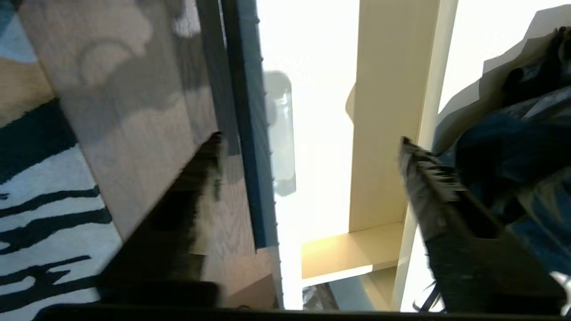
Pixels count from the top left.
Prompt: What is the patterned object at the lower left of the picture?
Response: A black-and-white patterned textile

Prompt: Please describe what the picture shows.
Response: The picture shows two dark gripper fingers above a wooden floor and a pale, sunlit piece of furniture or panelling, with a patterned textile on the left and dark fabric on the right.

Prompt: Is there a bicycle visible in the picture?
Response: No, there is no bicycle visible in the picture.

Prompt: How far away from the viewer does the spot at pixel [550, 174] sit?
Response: 16.3 cm

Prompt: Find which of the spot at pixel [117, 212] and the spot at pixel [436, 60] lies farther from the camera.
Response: the spot at pixel [117, 212]

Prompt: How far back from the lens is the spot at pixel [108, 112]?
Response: 55.4 cm

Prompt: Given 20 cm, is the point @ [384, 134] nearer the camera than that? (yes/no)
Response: no

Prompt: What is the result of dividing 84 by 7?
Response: The result of dividing 84 by 7 is 12.

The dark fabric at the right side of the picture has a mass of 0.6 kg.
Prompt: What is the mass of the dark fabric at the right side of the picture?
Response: 0.6 kg

